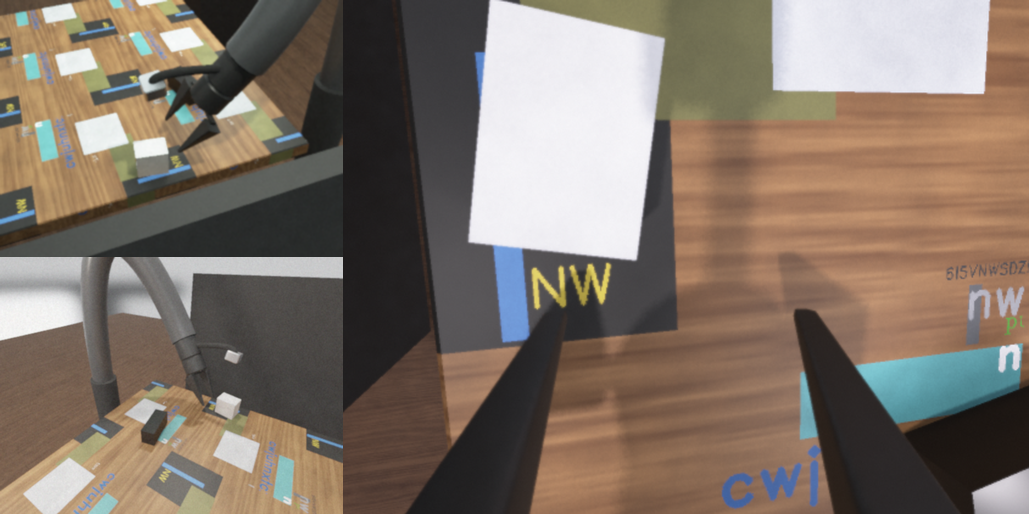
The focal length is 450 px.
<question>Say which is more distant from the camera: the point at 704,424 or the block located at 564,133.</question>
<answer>The point at 704,424.</answer>
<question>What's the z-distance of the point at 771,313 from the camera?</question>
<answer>7.0 inches.</answer>
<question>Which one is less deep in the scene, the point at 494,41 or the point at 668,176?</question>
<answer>The point at 494,41.</answer>
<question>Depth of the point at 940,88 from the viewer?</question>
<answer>7.1 inches.</answer>
